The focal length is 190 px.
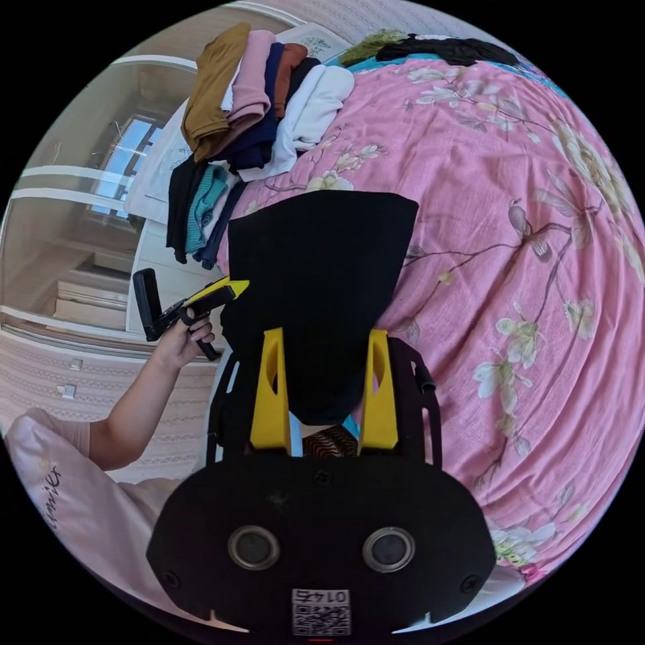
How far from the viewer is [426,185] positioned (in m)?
0.125

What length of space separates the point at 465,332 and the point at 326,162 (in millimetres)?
277

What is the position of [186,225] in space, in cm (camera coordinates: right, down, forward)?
(-36.5, -27.7, 37.6)

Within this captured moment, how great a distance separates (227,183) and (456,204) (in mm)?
525

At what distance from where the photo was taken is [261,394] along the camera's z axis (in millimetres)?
75

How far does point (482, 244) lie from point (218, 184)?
1.781 feet

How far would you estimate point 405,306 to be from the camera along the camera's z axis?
0.438ft

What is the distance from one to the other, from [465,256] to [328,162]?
0.228 meters

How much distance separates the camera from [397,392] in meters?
0.076

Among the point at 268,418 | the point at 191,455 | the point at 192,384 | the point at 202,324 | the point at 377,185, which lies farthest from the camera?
the point at 192,384

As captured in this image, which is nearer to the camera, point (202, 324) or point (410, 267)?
point (410, 267)

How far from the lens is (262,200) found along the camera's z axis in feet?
1.024

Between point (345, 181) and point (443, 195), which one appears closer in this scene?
point (443, 195)

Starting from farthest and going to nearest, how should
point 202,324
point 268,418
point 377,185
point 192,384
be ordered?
point 192,384 → point 202,324 → point 377,185 → point 268,418

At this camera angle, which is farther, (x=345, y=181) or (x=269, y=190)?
(x=269, y=190)

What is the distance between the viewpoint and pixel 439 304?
117 millimetres

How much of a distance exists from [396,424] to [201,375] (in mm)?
1572

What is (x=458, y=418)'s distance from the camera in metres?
0.100

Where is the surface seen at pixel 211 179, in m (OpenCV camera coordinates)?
(-0.280, -0.372, 0.329)

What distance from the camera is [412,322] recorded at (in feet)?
0.423

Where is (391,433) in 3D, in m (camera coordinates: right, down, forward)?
(0.025, 0.038, 0.061)

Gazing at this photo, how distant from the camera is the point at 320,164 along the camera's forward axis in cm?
21.3

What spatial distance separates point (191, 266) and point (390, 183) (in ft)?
3.904
